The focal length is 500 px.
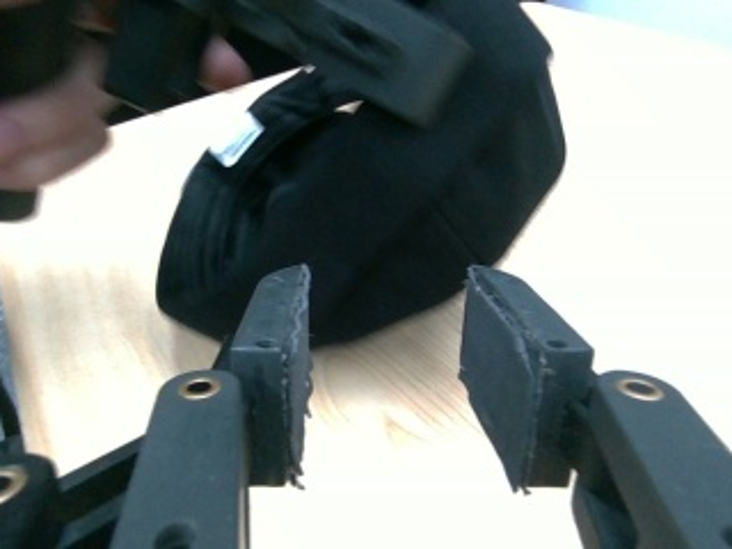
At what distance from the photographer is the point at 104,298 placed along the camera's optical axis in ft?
0.847

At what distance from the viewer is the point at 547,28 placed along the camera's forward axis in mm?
527

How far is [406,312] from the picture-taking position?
203 millimetres

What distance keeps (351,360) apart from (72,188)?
9.88 inches

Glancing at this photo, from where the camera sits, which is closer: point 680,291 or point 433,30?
point 433,30

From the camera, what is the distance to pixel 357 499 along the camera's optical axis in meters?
0.178

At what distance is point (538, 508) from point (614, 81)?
38.0 cm

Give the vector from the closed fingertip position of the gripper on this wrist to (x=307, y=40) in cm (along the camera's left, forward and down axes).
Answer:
(1.9, 1.2, -6.6)

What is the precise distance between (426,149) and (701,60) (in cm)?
42.5

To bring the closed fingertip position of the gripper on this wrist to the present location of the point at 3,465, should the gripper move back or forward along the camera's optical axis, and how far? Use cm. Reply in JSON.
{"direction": "back", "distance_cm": 5.6}

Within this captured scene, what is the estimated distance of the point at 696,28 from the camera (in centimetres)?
120.0

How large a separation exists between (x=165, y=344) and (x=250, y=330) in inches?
6.84

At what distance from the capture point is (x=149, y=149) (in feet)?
1.228

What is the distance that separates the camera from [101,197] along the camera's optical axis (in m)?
0.328

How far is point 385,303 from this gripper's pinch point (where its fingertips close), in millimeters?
86

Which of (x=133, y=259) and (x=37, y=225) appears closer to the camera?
(x=133, y=259)

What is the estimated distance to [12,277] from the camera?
0.273 metres

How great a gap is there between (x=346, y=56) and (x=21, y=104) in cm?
10.7

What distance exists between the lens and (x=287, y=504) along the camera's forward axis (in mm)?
178

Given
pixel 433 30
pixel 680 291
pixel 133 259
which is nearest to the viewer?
pixel 433 30

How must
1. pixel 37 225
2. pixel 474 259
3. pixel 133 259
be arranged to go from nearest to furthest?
1. pixel 474 259
2. pixel 133 259
3. pixel 37 225

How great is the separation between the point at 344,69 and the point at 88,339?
191 mm

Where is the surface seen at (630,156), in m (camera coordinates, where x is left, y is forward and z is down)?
(-0.175, 0.337, -0.078)

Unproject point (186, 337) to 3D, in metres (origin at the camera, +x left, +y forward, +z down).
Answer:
(0.087, 0.237, 0.031)

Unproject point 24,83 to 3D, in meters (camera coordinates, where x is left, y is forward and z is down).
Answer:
(0.107, 0.150, -0.060)

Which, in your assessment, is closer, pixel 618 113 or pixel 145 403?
pixel 145 403

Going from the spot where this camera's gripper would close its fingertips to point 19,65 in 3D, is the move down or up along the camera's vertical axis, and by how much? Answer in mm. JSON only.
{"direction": "up", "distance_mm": 71}
